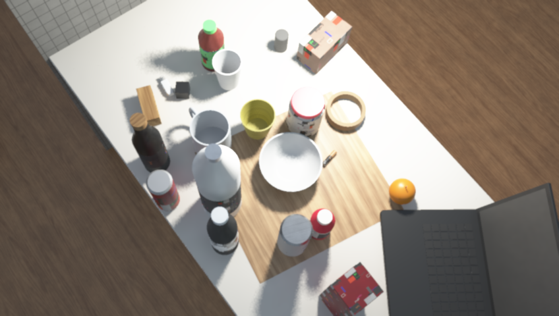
Q: How far is the mug at (209,128) from the cup at (258,118)?
A: 11.8 centimeters.
Q: Between the point at (413,297) and the laptop at (474,259), how far is it?
A: 16.3 centimeters.
Q: How far away does the box at (351,291) sit from the point where this was shot?
A: 98.5 centimeters.
Q: What's the depth of the laptop at (474,259) in this frame?
A: 119.5 centimeters.
Q: Less than 70 centimeters between the lens and the cup at (258,118)? (Y/N)
A: N.
Q: Camera-to-mug at (209,128) range?
A: 128.1 centimeters.
Q: Compare the depth of the point at (517,315) and the point at (331,16). Which is farther?
A: The point at (331,16).
